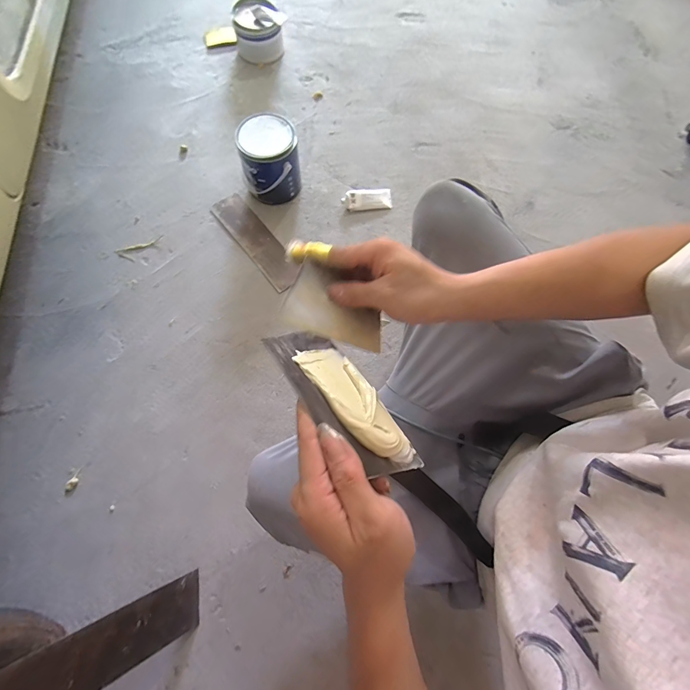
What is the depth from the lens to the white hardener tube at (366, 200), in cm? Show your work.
Edges: (340, 201), (391, 199)
Actual span parallel to the image plane ~ 14.2 cm
Span in the image = sqrt((391 - 340)**2 + (201 - 199)**2) = 51 px
Focal length ~ 350 px
Depth = focal length * actual span / span in the image = 350 * 14.2 / 51 = 97.5 cm
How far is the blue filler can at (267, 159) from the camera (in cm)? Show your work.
Edges: (258, 113), (282, 204)
Actual span parallel to the image plane ~ 24.8 cm
Span in the image = sqrt((282 - 258)**2 + (204 - 113)**2) = 94 px
Depth = focal length * actual span / span in the image = 350 * 24.8 / 94 = 92.3 cm
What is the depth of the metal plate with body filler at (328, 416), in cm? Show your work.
Edges: (287, 333), (393, 474)
Actual span parallel to the image plane ~ 13.9 cm
Span in the image = sqrt((393 - 287)**2 + (474 - 333)**2) = 176 px
Depth = focal length * actual span / span in the image = 350 * 13.9 / 176 = 27.6 cm
